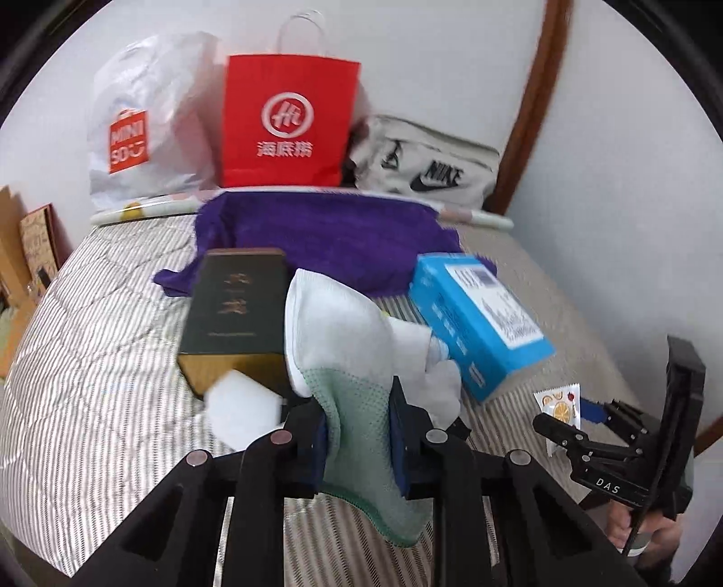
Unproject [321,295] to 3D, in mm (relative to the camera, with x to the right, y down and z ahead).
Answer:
(-15, -8, 119)

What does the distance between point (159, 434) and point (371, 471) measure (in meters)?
0.171

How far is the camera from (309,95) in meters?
0.354

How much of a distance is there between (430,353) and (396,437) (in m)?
0.082

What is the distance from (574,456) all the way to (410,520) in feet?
0.494

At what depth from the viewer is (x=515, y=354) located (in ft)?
0.673

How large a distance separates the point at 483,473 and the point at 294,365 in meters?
0.080

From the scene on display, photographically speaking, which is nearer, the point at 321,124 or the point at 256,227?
the point at 256,227

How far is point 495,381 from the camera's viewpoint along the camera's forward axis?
206 millimetres

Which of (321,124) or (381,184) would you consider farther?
(381,184)

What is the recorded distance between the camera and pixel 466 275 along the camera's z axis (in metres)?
0.275

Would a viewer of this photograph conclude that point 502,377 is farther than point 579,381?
No

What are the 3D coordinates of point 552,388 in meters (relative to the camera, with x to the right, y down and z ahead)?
(0.234, 0.089, 0.263)

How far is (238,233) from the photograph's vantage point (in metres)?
0.342

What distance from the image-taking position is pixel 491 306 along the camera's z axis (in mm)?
244

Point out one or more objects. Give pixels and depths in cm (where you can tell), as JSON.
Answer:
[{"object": "purple towel", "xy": [326, 235], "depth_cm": 38.5}, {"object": "white Miniso bag", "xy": [145, 122]}, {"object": "red paper bag", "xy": [289, 122], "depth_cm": 38.3}, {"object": "dark green box", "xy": [235, 312], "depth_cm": 17.8}, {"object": "striped bed", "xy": [113, 339]}]

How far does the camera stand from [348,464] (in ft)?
0.316

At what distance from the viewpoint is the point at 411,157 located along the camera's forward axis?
18.28 inches
